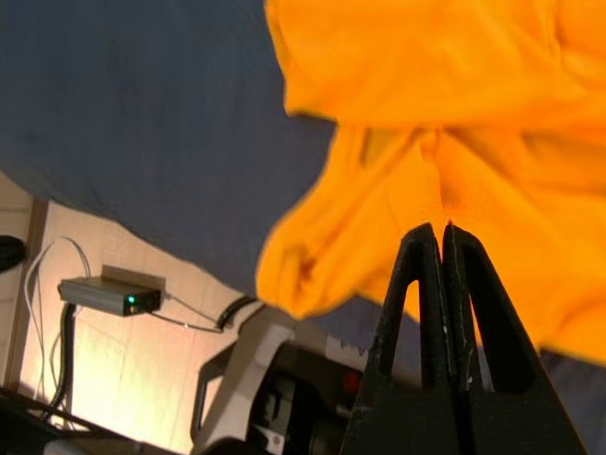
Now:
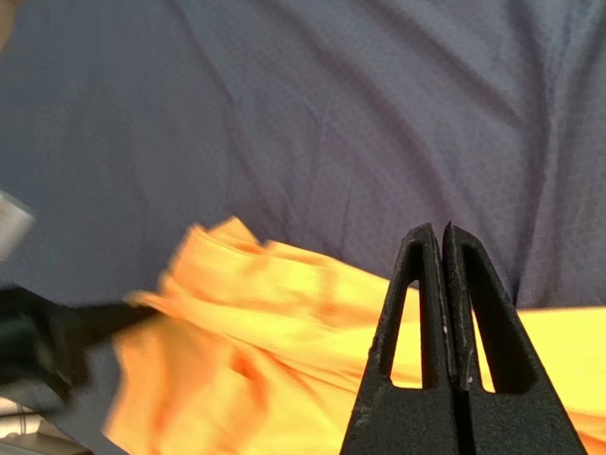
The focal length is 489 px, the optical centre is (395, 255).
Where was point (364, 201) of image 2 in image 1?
out of view
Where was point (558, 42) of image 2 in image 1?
out of view
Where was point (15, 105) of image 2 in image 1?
out of view
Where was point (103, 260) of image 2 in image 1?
[142, 22]
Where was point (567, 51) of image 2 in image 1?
out of view
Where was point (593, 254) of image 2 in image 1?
out of view
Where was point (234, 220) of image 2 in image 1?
out of view
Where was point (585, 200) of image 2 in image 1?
out of view
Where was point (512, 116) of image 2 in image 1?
out of view
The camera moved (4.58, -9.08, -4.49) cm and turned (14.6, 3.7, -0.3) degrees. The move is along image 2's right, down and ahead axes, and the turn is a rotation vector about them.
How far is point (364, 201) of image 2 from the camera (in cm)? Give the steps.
In image 1: out of view, so can't triangulate
Depth by eye ≈ 40.0 cm
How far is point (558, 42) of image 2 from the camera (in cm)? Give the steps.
In image 1: out of view, so can't triangulate
Depth by eye ≈ 37.7 cm
